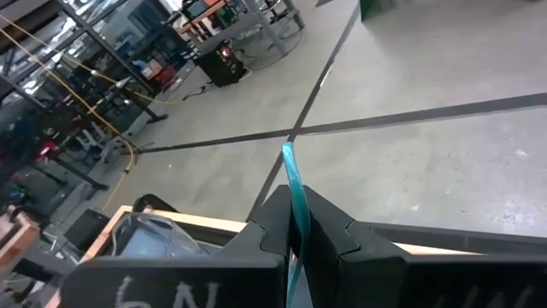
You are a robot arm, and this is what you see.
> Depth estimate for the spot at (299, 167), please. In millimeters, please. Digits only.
1752
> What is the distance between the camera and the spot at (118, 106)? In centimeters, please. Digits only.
450
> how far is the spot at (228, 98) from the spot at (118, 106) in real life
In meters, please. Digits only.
2.34
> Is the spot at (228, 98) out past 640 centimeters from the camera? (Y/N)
N
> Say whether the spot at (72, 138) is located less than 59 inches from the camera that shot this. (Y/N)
N
